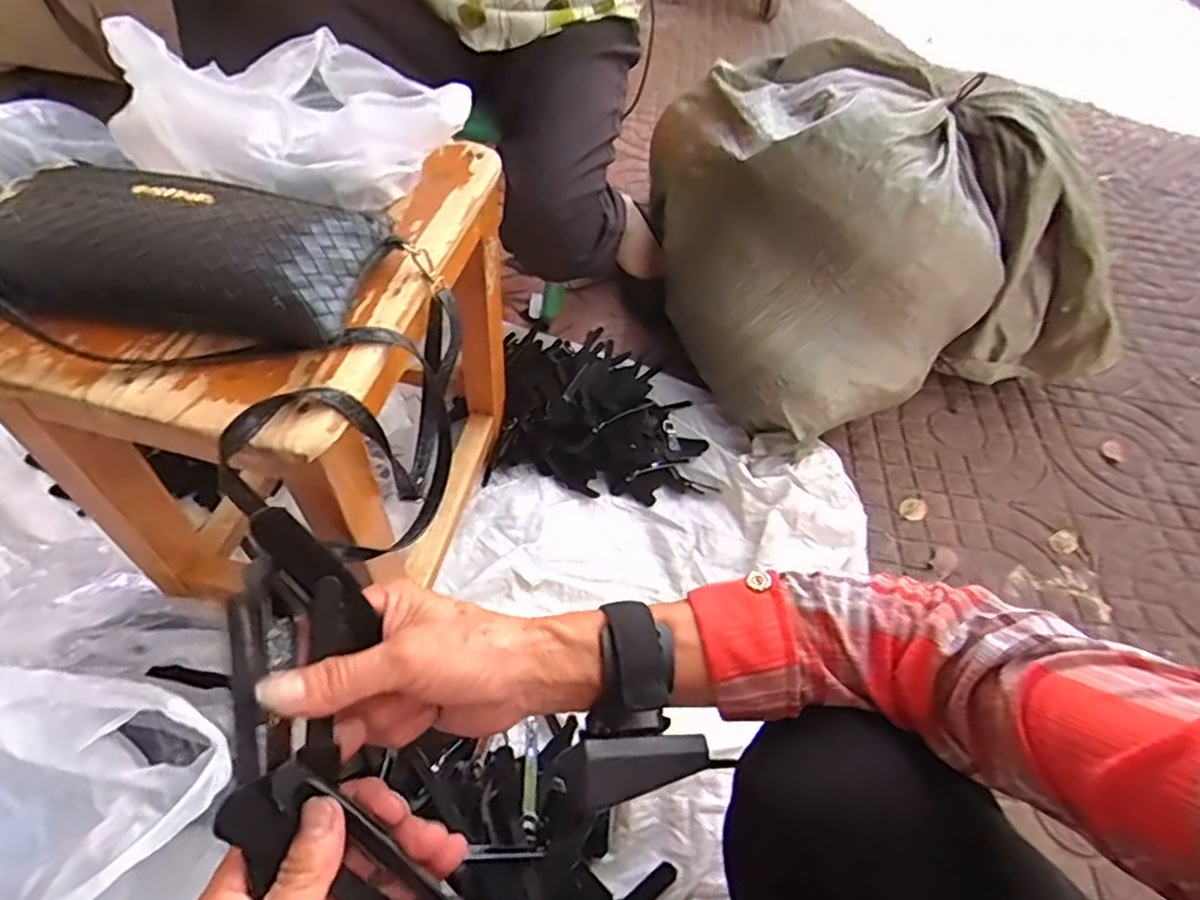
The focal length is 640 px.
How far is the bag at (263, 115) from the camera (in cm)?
45.3
